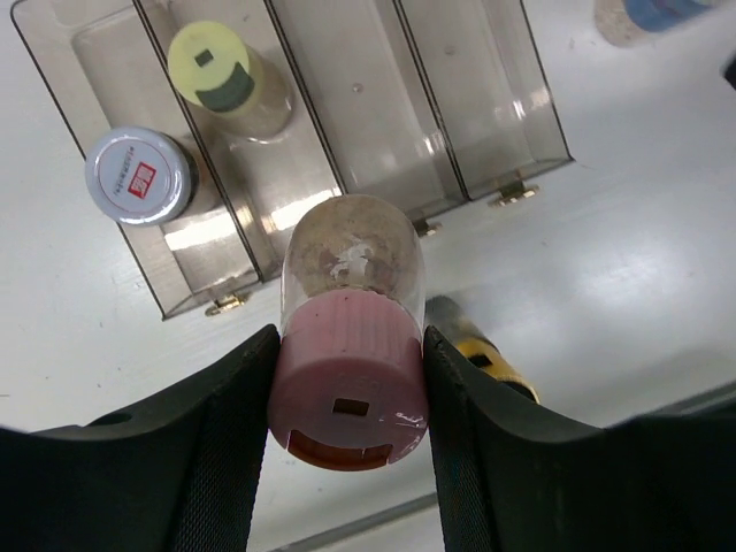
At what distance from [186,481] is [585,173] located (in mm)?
396

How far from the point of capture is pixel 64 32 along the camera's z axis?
13.59 inches

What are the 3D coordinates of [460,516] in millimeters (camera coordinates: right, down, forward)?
(16, 41, 78)

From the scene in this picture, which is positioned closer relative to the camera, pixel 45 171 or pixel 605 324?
pixel 45 171

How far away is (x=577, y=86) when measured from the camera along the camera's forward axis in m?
0.367

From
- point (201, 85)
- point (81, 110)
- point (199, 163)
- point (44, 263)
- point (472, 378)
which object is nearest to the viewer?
point (472, 378)

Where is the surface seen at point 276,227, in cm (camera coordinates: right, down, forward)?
(-7.7, -4.5, 38.2)

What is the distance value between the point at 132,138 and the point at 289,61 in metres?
0.141

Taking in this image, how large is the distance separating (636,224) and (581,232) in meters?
0.049

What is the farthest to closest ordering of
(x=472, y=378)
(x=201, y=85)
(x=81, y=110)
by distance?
1. (x=81, y=110)
2. (x=201, y=85)
3. (x=472, y=378)

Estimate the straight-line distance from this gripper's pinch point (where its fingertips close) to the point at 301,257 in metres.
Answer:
0.041

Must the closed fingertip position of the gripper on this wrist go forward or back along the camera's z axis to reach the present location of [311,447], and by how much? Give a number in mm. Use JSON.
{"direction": "back", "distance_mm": 19}

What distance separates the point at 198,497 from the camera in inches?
2.98

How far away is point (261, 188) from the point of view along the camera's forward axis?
1.230 feet

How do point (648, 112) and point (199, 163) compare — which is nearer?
point (199, 163)

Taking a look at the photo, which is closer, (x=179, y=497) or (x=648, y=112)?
(x=179, y=497)

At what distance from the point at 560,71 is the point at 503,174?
92 millimetres

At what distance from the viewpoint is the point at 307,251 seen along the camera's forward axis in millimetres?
175

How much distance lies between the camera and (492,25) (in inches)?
13.97

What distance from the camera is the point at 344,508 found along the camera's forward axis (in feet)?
1.449

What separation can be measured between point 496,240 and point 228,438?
0.337 metres

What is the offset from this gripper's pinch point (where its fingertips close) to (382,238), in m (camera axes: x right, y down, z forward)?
(0.012, -0.033, 0.028)

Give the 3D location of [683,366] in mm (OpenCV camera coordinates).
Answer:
(297, 81, 421)

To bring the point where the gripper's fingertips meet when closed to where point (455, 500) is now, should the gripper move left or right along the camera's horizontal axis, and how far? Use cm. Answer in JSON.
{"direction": "right", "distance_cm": 2.2}

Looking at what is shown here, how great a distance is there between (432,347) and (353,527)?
0.394m

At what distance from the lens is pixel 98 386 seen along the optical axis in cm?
40.6

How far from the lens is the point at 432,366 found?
115 millimetres
